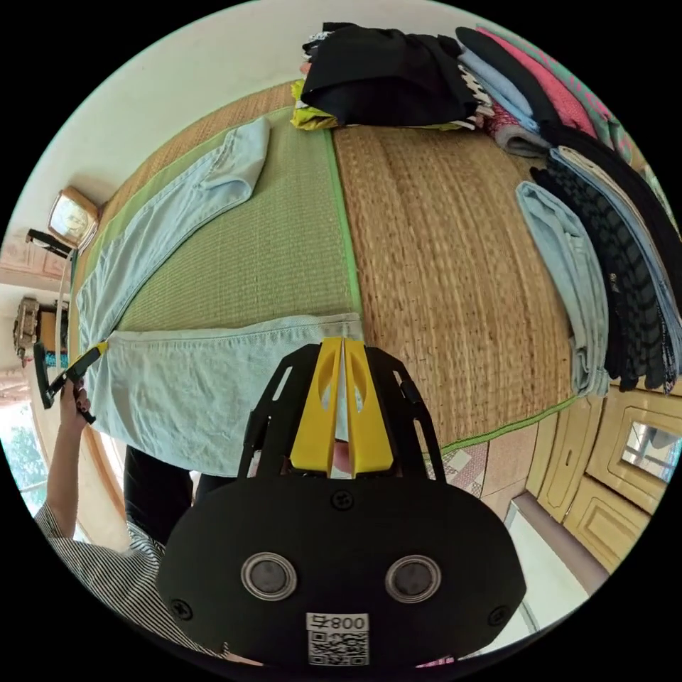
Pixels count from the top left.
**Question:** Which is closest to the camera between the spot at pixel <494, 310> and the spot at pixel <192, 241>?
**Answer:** the spot at pixel <494, 310>

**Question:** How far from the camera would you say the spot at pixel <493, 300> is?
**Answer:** approximately 19.0 cm

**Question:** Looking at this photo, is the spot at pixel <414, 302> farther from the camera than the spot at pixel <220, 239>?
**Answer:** no

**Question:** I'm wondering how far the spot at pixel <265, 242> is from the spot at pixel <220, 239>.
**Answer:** approximately 8.2 cm

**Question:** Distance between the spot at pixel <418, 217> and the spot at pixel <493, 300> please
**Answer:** approximately 13.5 cm

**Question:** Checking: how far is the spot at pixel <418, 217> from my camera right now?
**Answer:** approximately 20.1 cm

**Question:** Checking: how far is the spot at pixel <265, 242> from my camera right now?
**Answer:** approximately 22.4 cm

